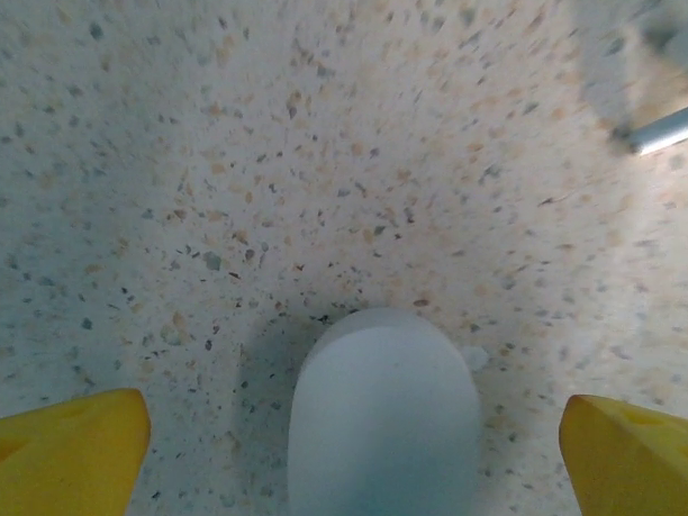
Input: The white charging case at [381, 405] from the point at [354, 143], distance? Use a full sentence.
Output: The segment joining the white charging case at [381, 405] and the point at [354, 143] has a length of 6.1cm.
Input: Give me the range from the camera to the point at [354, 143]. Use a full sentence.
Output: From where the picture was taken, the point at [354, 143] is about 10.7cm away.
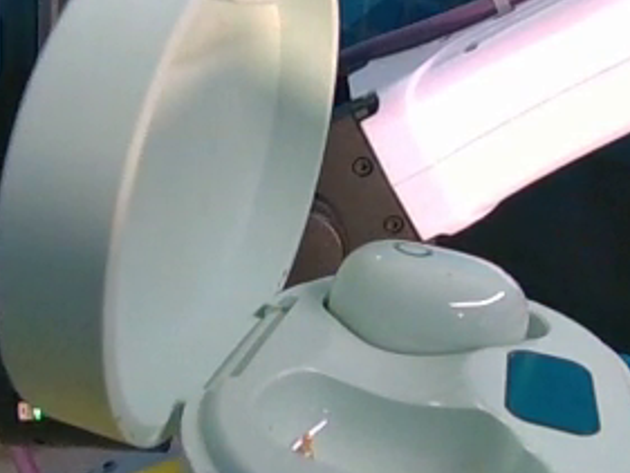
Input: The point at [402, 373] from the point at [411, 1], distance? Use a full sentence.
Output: The segment joining the point at [402, 373] and the point at [411, 1] has a length of 68.6cm.
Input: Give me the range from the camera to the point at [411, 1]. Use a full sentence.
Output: From where the picture was taken, the point at [411, 1] is about 73.0cm away.
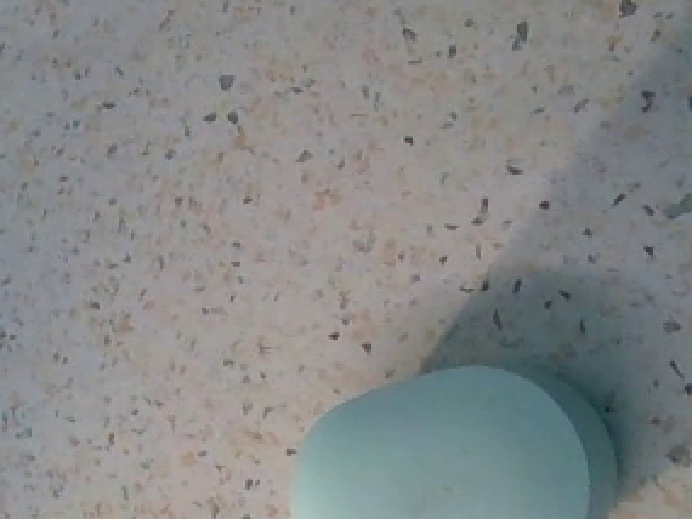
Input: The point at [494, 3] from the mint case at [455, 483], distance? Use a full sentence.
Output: The segment joining the point at [494, 3] and the mint case at [455, 483] has a length of 9.5cm.
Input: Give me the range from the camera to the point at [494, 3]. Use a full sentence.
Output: From where the picture was taken, the point at [494, 3] is about 19.3cm away.
